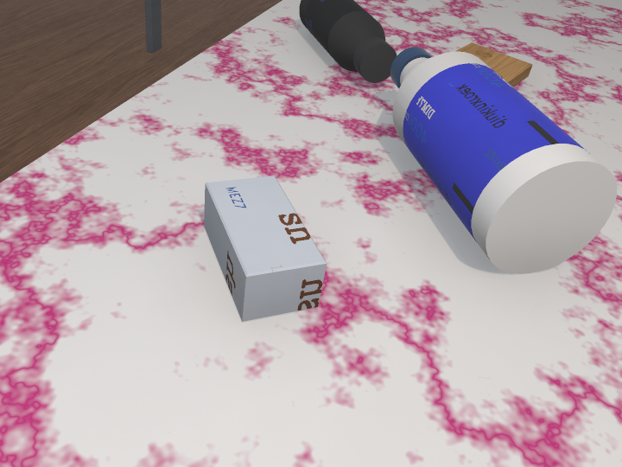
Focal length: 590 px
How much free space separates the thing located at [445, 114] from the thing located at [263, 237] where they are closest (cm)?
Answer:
8.1
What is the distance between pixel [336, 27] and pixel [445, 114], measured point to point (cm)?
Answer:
17.9
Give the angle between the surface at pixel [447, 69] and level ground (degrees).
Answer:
27
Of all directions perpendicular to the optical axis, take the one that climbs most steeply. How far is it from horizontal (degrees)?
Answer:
52
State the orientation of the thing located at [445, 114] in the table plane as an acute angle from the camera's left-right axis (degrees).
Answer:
75
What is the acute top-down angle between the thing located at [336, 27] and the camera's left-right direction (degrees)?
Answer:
70
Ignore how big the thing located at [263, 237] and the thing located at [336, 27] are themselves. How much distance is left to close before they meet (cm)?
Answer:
17.8
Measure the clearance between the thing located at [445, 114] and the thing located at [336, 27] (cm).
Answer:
3.2
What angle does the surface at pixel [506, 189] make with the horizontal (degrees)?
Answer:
59
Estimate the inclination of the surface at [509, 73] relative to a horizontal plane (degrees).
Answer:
1
